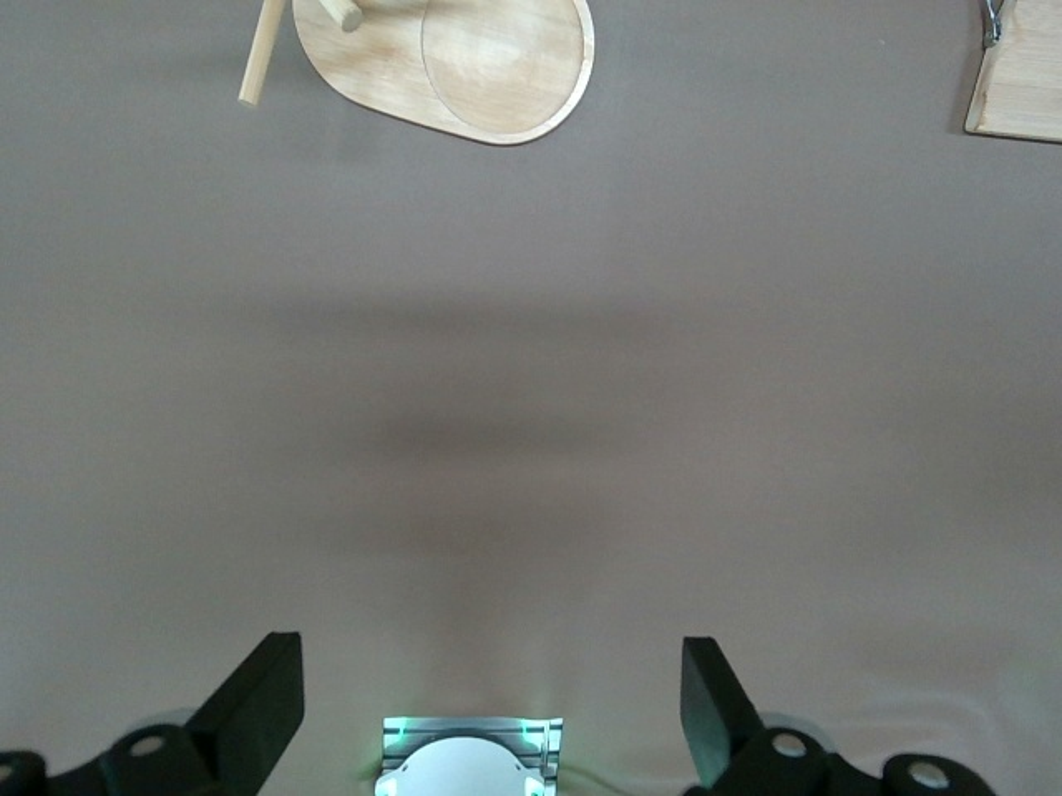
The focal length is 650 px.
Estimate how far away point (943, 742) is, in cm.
74.9
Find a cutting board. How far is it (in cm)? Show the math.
Pixel: (482, 70)
Opposite edges: (319, 72), (589, 72)
Apparent size = 589 - 319 = 270 px
Real size ≈ 20.1 cm
Distance from the camera = focal length * real size / apparent size = 650 * 20.1 / 270 = 48.4 cm
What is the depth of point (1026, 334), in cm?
58.4
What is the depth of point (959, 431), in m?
0.61
